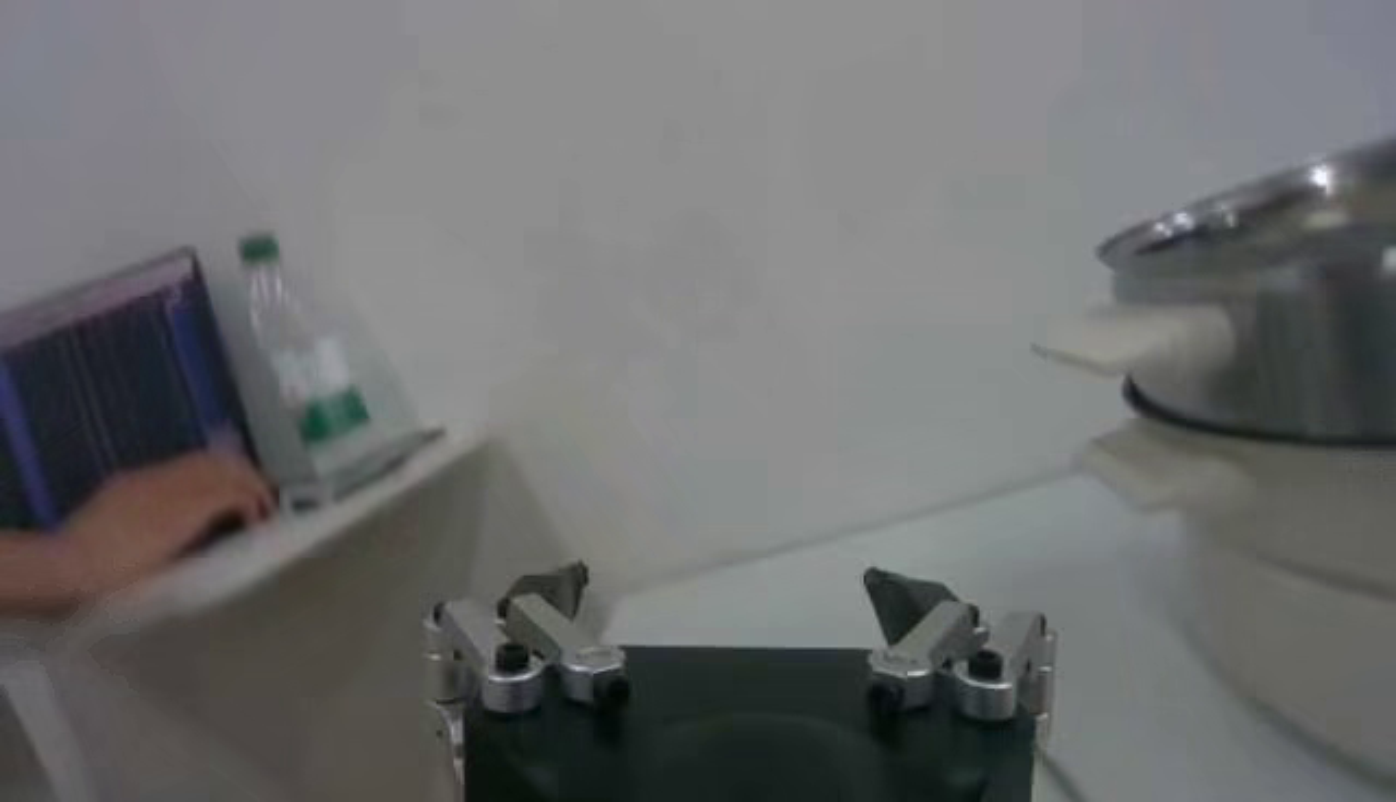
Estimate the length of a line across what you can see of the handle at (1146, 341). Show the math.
Real span ≈ 8.0 cm
Edges: (1039, 341), (1233, 341)
Span in the image = 1233 − 1039 = 194 px
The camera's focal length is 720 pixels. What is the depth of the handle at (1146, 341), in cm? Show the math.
Depth = focal length × real span / span in the image = 720 × 8.0 / 194 = 29.7 cm
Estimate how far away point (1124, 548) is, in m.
0.499
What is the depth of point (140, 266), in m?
0.741
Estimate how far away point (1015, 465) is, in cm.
64.9
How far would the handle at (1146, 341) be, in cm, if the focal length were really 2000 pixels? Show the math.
Depth = focal length × real span / span in the image = 2000 × 8.0 / 194 = 82.5 cm
